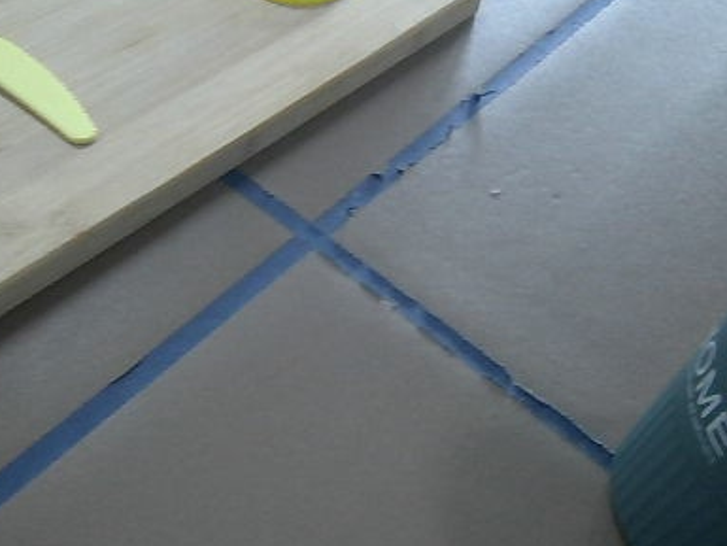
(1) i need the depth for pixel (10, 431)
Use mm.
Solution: approximately 286 millimetres
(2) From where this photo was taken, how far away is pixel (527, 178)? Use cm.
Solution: approximately 40.8 centimetres
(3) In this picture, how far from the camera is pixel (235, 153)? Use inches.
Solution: approximately 14.6 inches
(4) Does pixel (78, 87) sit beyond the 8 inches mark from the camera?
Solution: yes
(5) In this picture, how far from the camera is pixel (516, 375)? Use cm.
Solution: approximately 33.8 centimetres
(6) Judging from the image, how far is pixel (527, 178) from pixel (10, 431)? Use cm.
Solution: approximately 24.7 centimetres
